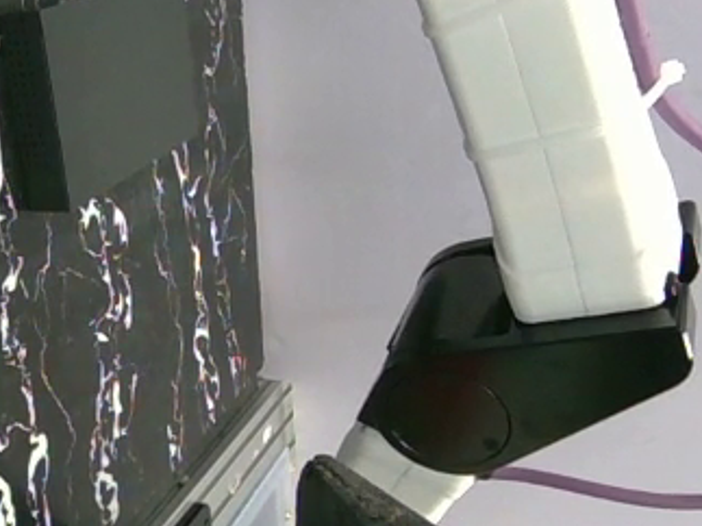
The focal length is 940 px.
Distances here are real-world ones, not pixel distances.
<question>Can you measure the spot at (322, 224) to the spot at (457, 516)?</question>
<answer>0.290 meters</answer>
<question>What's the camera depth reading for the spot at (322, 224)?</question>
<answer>0.800 meters</answer>
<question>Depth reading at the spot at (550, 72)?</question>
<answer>0.334 meters</answer>
